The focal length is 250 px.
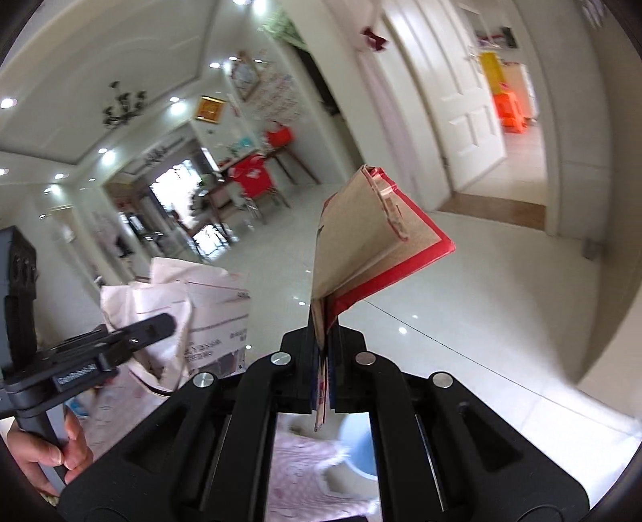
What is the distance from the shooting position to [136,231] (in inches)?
143.47

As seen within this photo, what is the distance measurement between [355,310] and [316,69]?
2.29m

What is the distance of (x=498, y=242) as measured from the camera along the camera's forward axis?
3.279 ft

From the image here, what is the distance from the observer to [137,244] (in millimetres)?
3363

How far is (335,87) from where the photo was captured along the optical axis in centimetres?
129.8

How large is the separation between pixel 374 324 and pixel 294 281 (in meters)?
0.70

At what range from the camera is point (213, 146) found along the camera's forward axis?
366.9cm

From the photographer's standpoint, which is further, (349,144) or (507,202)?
(349,144)

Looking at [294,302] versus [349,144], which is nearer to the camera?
[294,302]

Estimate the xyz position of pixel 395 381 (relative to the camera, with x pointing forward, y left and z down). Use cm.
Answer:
(6.8, -2.3, 3.8)

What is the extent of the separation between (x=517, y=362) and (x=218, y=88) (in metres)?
4.91

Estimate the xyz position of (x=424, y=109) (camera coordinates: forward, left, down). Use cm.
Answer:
(122.5, -63.8, -92.1)

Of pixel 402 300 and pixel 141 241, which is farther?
pixel 141 241

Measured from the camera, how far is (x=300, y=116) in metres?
2.40

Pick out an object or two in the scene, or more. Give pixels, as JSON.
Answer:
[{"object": "light blue bin", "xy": [357, 446]}]

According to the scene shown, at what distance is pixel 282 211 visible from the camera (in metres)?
2.92

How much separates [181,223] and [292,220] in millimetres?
1478

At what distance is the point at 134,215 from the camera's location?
3.73 metres
